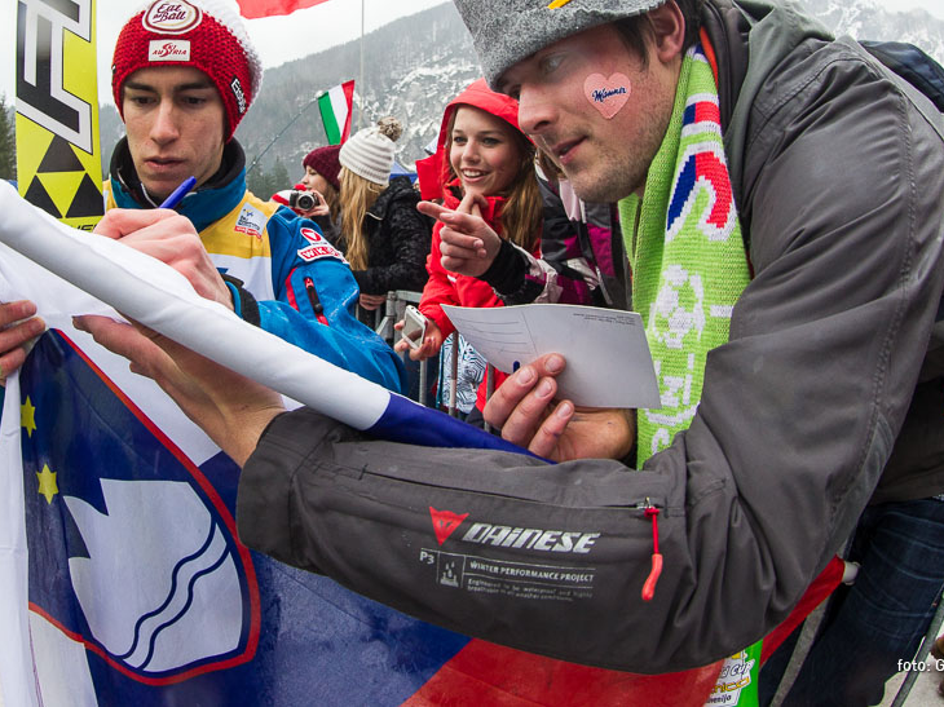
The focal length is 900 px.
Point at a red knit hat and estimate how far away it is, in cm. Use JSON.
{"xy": [192, 48], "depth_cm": 149.9}
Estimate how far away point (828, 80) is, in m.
0.950
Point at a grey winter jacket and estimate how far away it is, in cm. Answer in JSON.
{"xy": [762, 398], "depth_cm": 78.0}
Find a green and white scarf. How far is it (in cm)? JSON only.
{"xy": [684, 255], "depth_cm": 101.1}
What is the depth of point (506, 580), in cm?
74.0
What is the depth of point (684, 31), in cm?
112.1
